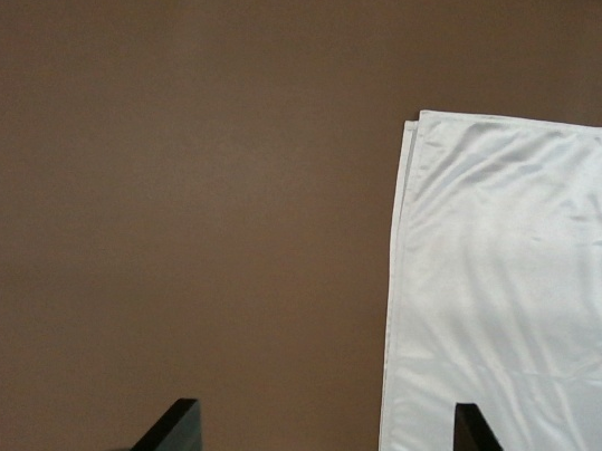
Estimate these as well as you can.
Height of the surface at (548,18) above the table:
0.0 cm
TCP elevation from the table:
43.6 cm
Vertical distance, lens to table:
59.3 cm
